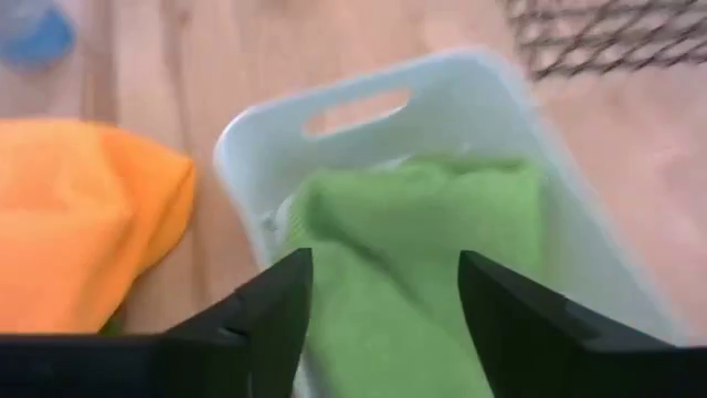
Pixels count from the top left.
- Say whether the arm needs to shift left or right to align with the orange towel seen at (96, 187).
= left
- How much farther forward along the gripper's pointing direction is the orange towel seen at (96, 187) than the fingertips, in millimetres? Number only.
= 62
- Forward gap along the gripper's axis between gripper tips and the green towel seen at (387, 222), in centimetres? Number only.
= 4.8
